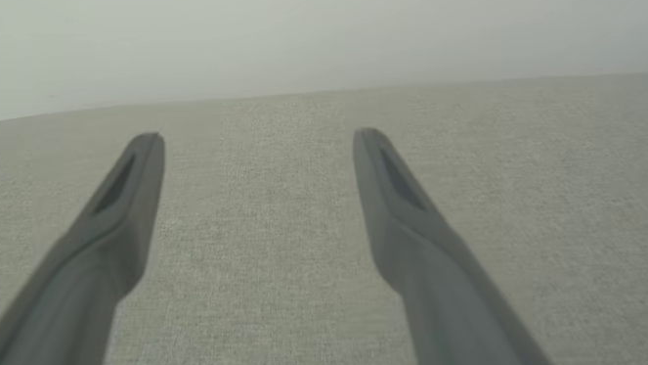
the spot at (542, 230) distance from lens (millimetres): 287
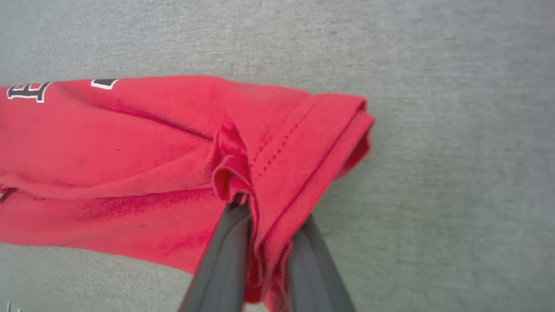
the spot at (122, 295) distance from lens (millimetres): 164
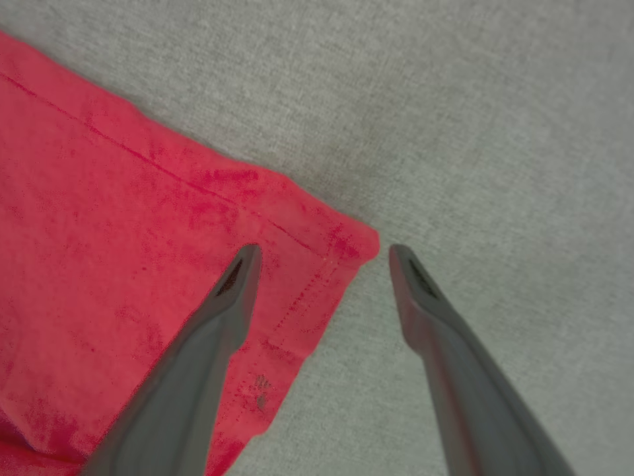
the spot at (77, 116) distance from lens (millimetres): 109
